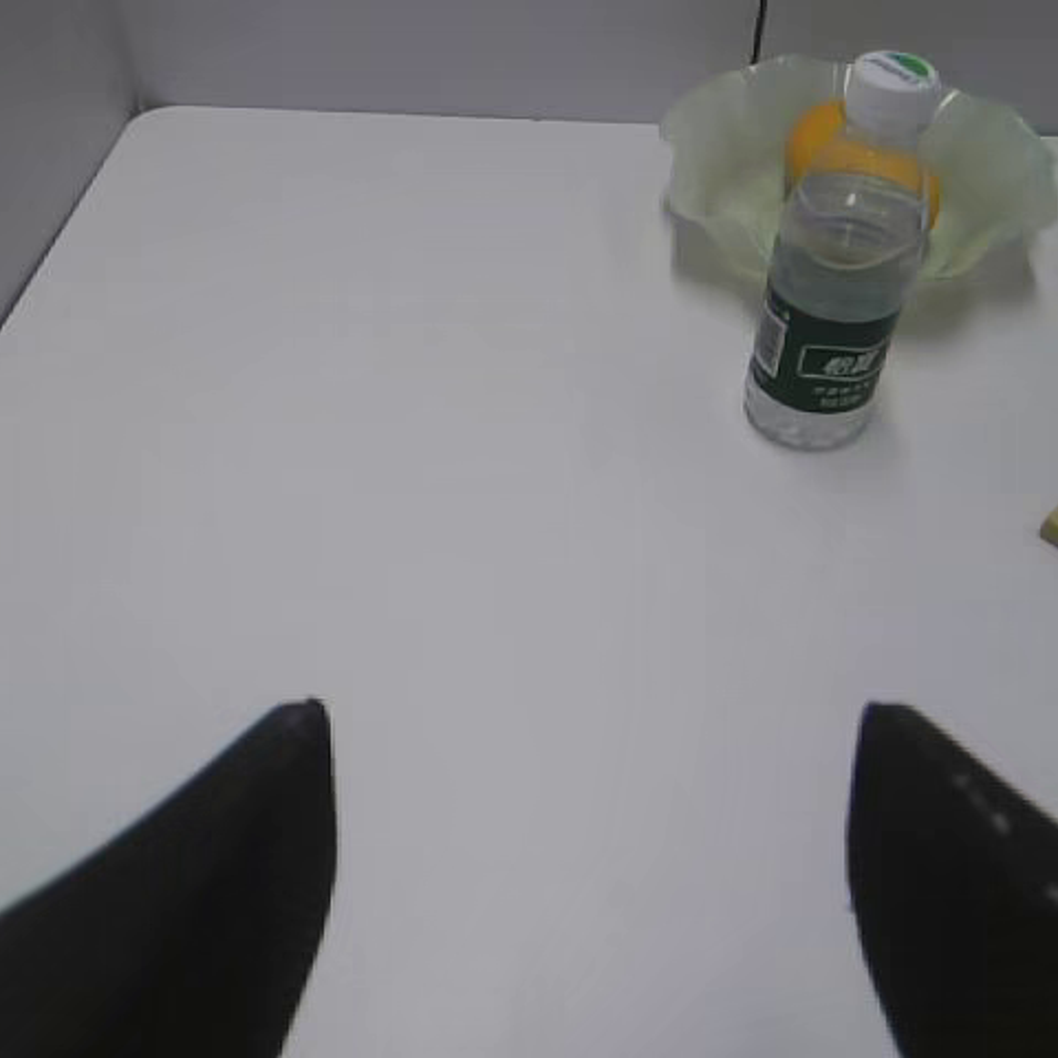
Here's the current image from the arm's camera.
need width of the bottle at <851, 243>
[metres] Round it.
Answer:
The bottle at <851, 243> has a width of 0.06 m.
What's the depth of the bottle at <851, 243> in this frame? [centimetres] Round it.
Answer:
Along the camera's viewing axis, the bottle at <851, 243> is 43 cm out.
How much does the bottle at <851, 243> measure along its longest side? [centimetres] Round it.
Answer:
Tip to tip, the bottle at <851, 243> measures about 17 cm.
